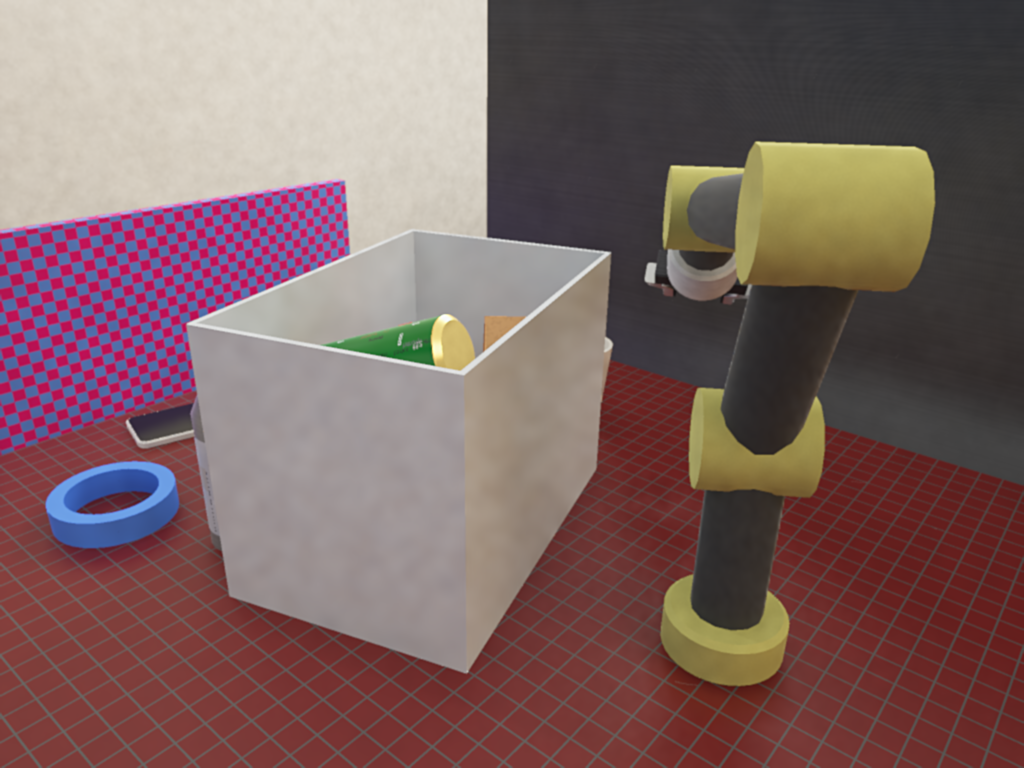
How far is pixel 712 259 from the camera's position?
663 millimetres

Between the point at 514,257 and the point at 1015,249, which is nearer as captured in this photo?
the point at 514,257

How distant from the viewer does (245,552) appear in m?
0.579

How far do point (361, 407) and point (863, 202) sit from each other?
298 mm

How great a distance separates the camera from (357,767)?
467 millimetres

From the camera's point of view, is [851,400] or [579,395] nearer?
[579,395]

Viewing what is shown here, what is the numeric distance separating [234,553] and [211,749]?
0.476 ft

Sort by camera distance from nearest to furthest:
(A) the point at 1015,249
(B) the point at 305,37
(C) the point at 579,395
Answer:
(C) the point at 579,395 < (A) the point at 1015,249 < (B) the point at 305,37

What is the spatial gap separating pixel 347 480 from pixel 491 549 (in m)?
0.109

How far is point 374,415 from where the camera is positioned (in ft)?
1.587

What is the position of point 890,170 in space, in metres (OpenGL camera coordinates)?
(0.160, 0.090, -0.336)

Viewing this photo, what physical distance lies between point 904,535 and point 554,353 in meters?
0.361

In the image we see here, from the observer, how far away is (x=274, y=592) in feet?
1.913

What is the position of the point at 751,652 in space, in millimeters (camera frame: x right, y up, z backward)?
(156, -174, -515)

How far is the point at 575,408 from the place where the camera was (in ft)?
2.231

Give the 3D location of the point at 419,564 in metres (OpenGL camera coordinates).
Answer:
(-0.060, -0.117, -0.516)

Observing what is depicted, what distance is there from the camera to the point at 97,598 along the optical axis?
0.601m

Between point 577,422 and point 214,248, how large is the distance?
71.9 cm

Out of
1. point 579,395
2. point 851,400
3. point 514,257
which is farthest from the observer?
point 851,400

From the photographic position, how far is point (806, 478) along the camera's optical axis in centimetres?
47.0

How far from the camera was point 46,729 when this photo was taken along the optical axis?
19.24 inches

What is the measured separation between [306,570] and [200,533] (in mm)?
170

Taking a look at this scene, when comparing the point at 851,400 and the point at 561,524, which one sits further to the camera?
the point at 851,400
